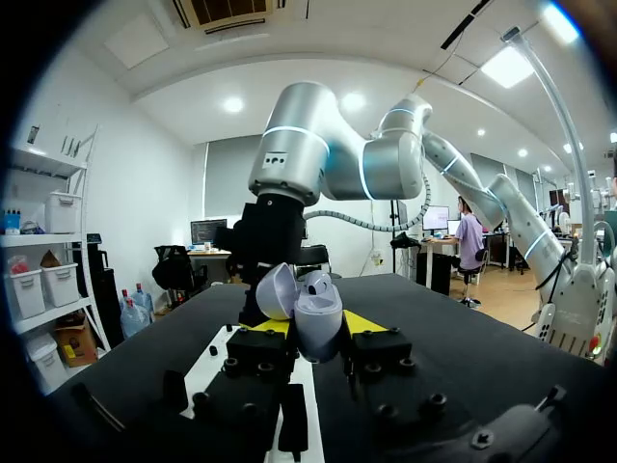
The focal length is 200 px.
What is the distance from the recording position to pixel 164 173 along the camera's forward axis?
2067 millimetres

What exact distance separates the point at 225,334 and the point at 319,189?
283mm

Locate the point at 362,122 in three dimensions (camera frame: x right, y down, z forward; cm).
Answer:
(64.4, -162.4, 253.9)

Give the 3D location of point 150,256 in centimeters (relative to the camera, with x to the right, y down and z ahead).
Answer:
(-202.4, 25.1, 183.7)

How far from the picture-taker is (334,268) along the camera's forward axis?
296.0cm

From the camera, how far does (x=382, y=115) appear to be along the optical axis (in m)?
2.328

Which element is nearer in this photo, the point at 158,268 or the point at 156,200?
the point at 158,268

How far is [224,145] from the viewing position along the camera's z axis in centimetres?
276.4

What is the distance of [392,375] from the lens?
0.058 meters

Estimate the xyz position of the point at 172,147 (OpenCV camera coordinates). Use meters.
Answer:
(-2.088, -1.264, 2.151)

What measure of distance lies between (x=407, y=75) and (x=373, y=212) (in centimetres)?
202.1

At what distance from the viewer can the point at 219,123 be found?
7.426ft

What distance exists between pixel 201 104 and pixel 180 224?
1716mm

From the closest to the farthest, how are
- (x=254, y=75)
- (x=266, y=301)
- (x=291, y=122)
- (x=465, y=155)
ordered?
(x=266, y=301), (x=291, y=122), (x=254, y=75), (x=465, y=155)

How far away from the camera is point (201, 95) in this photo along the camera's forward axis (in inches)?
61.91

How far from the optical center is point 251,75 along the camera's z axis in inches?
57.71

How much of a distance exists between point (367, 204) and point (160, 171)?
302.8cm

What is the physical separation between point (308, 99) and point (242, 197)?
9.237ft

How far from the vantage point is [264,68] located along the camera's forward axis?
1.400 metres

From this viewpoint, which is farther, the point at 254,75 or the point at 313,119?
the point at 254,75

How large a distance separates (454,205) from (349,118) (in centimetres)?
231.8

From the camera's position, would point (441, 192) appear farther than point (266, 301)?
Yes

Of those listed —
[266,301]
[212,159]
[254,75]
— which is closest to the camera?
[266,301]
